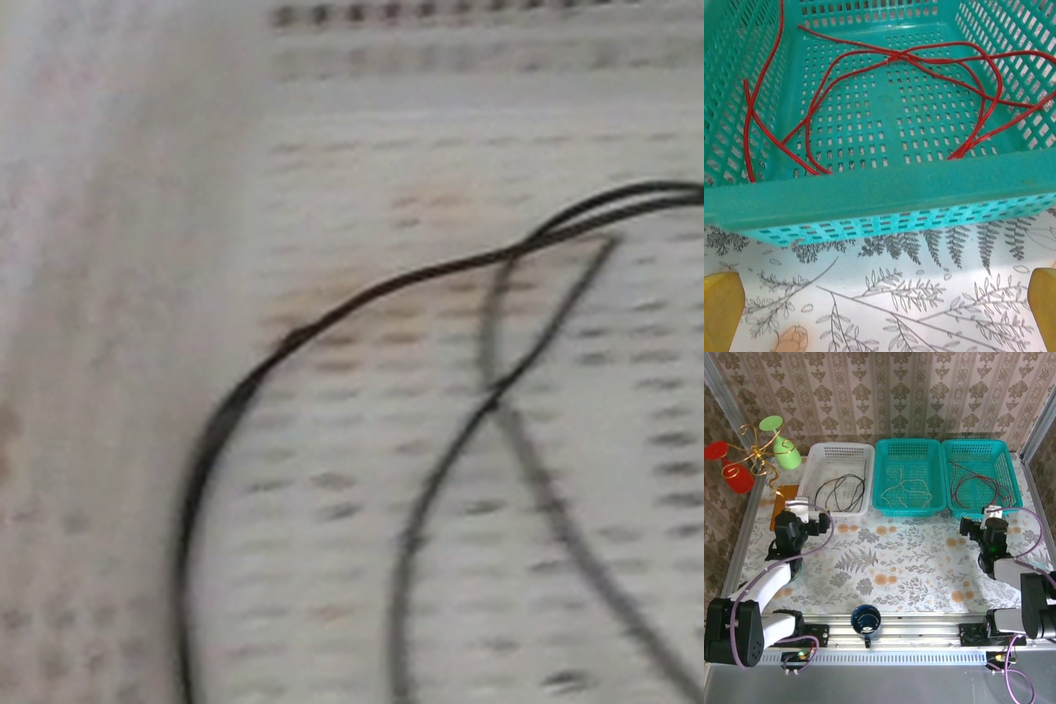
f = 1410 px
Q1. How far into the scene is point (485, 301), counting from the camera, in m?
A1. 0.37 meters

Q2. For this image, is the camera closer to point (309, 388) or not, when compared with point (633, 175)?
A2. yes

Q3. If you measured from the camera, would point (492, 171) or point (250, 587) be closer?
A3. point (250, 587)

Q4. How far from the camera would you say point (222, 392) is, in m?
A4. 0.35 meters

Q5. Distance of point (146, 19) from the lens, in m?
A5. 0.37 meters

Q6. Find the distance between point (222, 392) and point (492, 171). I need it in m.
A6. 0.12 meters

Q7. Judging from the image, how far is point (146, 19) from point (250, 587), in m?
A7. 0.15 meters

